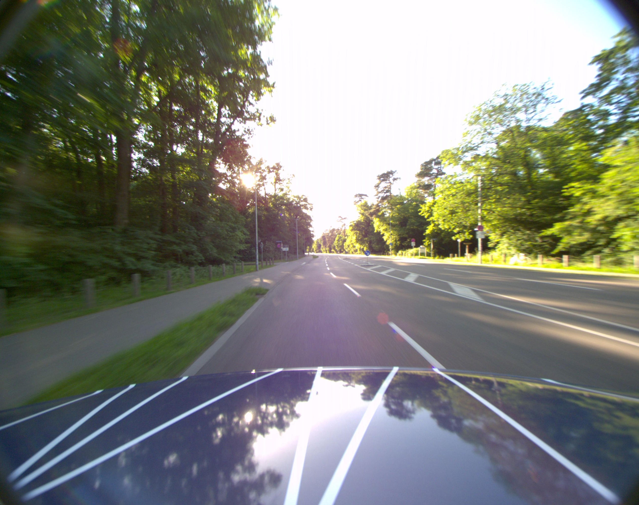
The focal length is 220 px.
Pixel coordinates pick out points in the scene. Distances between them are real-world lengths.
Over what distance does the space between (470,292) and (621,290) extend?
468 cm

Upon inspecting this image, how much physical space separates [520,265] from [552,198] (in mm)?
8314

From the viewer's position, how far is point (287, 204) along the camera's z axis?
48.9 metres

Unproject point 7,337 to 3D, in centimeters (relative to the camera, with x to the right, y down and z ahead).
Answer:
(-644, 168, 461)

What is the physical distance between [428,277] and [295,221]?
4049cm

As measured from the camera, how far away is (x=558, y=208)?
20.3 meters

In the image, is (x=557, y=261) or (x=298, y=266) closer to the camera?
(x=557, y=261)

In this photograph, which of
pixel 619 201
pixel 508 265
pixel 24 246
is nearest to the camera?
pixel 24 246

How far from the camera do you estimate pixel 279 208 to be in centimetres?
4824

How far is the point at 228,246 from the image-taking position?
18923 mm

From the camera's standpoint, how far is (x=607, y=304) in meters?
5.91

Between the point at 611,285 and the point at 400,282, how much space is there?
298 inches

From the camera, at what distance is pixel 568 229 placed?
14.7 meters

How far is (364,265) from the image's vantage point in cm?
2604

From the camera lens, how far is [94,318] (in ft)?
19.7

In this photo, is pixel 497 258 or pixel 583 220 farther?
pixel 497 258

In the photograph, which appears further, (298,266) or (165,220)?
(298,266)

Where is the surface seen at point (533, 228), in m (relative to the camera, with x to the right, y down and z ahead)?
(19.40, -2.40, 20.49)

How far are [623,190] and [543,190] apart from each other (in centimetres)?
731

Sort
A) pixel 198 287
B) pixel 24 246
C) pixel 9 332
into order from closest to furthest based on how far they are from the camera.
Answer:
1. pixel 9 332
2. pixel 24 246
3. pixel 198 287

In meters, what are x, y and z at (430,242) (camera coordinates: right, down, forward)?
(19.06, -2.21, 38.94)

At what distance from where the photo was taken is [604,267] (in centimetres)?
1361

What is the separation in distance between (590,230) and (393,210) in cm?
4127
